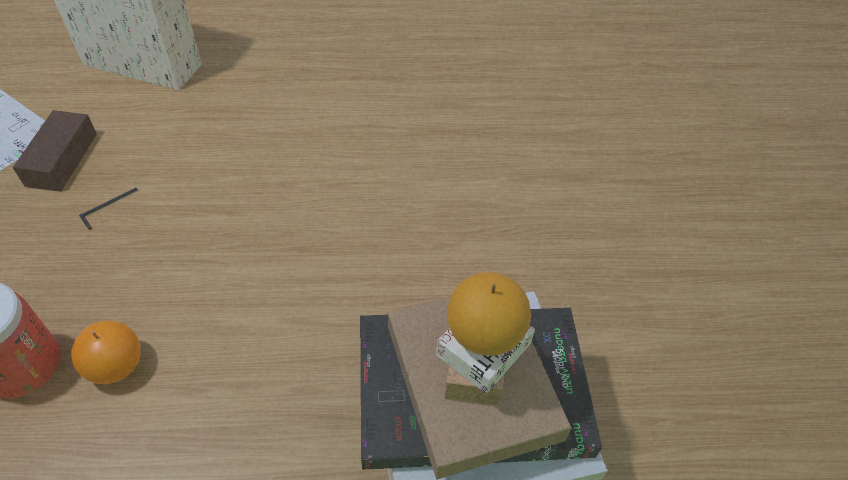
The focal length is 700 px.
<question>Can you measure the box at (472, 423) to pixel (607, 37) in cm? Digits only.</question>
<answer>74.1</answer>
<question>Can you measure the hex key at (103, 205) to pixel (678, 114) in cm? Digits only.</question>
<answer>77.4</answer>
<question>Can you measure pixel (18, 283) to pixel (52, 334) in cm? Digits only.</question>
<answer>8.7</answer>
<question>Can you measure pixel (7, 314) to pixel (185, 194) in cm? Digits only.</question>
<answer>27.5</answer>
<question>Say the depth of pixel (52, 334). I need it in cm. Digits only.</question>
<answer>74.2</answer>
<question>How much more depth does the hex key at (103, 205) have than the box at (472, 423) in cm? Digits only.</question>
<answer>28.1</answer>
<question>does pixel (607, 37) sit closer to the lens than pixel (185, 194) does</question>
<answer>no</answer>
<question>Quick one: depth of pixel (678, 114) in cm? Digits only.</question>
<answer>98.2</answer>
